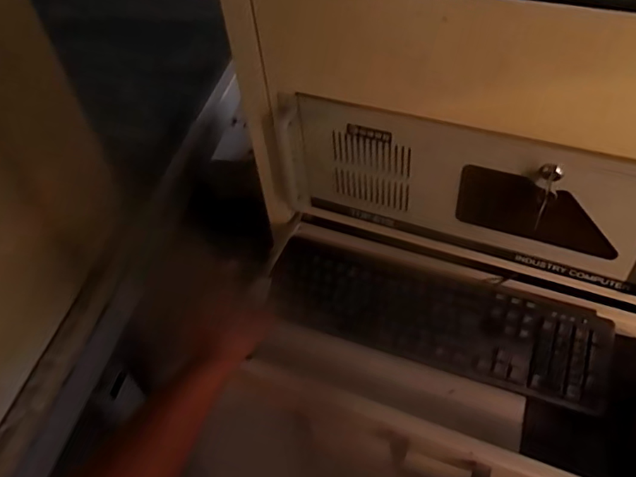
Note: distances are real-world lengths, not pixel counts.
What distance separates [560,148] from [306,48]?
0.290 meters

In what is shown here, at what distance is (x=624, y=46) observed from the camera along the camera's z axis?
1.421 feet

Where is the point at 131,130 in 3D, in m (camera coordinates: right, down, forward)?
(-0.720, -0.420, 2.067)

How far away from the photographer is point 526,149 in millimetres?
535

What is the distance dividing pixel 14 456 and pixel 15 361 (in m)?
0.202

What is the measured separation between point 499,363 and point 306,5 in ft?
1.507

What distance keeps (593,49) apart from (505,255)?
28.0 cm

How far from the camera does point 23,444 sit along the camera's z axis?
115.6 centimetres

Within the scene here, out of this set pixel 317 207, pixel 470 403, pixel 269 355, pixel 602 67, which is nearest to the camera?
pixel 602 67

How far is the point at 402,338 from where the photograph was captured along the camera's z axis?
2.176 ft

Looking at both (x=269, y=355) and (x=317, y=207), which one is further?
(x=317, y=207)

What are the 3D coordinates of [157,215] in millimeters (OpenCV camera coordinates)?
(-472, -68, 1574)

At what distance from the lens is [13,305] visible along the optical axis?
116.9cm

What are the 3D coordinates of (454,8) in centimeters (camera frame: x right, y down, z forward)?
(12.3, -20.7, 46.9)

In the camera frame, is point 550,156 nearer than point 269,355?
Yes

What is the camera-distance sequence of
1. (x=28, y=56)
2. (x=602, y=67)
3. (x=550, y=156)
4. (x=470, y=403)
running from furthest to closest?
(x=28, y=56) → (x=470, y=403) → (x=550, y=156) → (x=602, y=67)

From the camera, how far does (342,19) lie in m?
0.542

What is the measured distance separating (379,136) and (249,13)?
0.197 m

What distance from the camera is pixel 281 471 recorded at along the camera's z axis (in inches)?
62.05

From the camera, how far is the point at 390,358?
0.656 m

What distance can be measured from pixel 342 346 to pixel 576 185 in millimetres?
337

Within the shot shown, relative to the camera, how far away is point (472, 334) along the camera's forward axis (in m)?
0.646

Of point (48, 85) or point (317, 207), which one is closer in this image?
point (317, 207)
